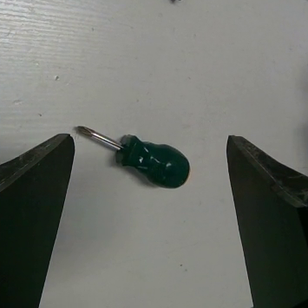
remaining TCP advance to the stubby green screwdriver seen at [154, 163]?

Roughly 50 millimetres.

